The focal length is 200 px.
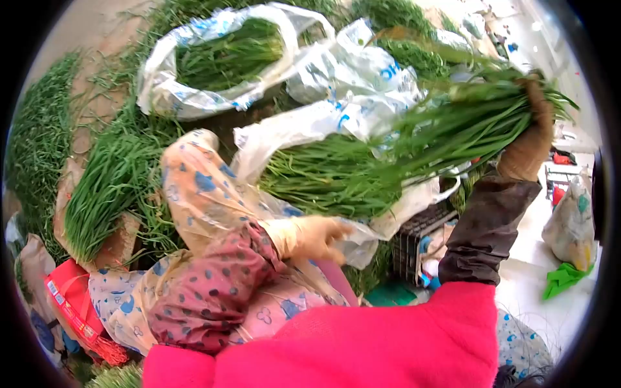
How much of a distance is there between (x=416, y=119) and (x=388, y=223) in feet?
1.421

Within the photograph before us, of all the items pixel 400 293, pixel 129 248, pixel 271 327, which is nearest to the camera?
pixel 271 327

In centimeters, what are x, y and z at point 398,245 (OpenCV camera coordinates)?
(50.6, 26.6, 97.3)

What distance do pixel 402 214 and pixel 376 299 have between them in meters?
0.718

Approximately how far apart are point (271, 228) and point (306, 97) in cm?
59.3

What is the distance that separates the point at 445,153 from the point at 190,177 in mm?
367

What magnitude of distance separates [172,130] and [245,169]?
432mm

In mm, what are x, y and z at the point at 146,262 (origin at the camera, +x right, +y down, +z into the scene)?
(-520, 217, 467)

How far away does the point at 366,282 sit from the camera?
1.030 m

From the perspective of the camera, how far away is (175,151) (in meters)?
0.281

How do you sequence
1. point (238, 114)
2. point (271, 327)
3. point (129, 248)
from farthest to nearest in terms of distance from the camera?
point (238, 114) → point (129, 248) → point (271, 327)

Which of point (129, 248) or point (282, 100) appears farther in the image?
point (282, 100)

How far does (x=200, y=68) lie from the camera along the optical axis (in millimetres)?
508

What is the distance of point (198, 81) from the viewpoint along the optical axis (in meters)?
0.525

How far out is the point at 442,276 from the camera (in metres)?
0.242

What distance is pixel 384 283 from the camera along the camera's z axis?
3.474ft

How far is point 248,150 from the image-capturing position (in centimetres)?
34.4

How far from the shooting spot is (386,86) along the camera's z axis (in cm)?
54.3

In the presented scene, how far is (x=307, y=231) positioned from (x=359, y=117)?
0.362m

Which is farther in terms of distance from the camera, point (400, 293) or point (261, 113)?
point (400, 293)

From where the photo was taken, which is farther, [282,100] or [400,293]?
[400,293]

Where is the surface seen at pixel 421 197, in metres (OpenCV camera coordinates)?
(0.322, 0.004, 0.481)

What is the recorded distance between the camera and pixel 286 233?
0.253 meters
